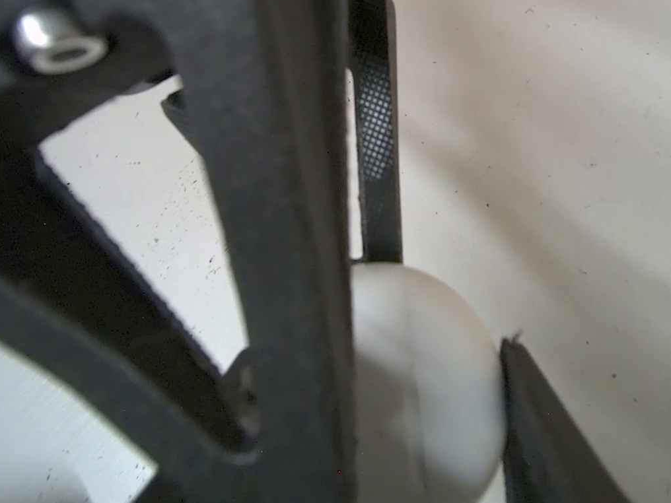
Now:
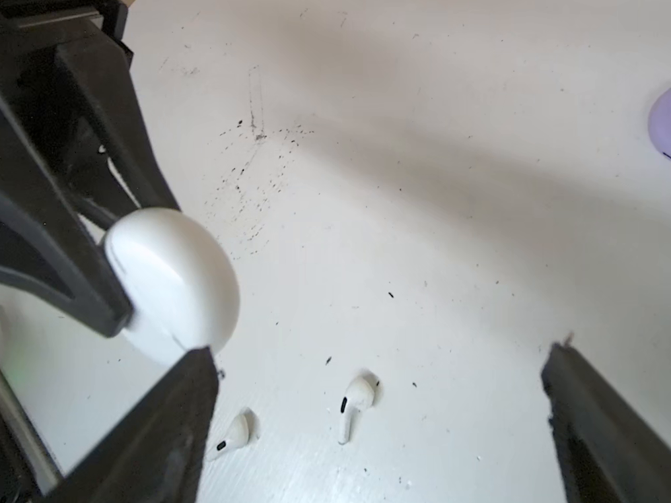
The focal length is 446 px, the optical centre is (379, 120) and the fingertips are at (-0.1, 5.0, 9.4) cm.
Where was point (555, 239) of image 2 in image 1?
out of view
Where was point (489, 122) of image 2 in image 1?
[624, 155]
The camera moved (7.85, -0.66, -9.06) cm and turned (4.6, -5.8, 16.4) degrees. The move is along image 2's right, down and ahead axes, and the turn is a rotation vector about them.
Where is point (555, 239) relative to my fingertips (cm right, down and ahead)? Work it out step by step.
Match in image 1: out of view, so can't triangulate
Depth by eye: about 26.4 cm
Right of the camera: about 10.4 cm
Down from the camera: about 6.6 cm
From the fingertips = (right, down, depth) - fingertips = (10.4, 6.6, 26.4) - (-0.1, 5.0, 9.4) = (10.5, 1.6, 17.0) cm
Between the fingers? no
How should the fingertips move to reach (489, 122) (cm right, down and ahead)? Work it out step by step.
Match in image 1: (624, 155)
Lens distortion: small
Corrected for the turn = (624, 155) rotated by (-4.6, 5.8, -16.4) degrees = (692, 112)
Parallax in x = 692 - 489 = 203 px
Pixels from centre = 692 - 379 = 313 px
Depth = (focal length * move right - pixels from centre * move ahead) / parallax = (446 * 7.85 - 313 * (-9.06)) / 203 = (3501.1 - (-2835.78)) / 203 = 6336.88 / 203 = 31.2 cm
Right of the camera = (x - centre x) * depth / focal length = (489 - 379) * 31.2 / 446 = 7.7 cm
Down from the camera = (y - centre y) * depth / focal length = (122 - 120) * 31.2 / 446 = 0.1 cm
From the fingertips = (right, down, depth) - fingertips = (7.7, 0.1, 31.2) - (-0.1, 5.0, 9.4) = (7.8, -4.9, 21.8) cm
Between the fingers? no
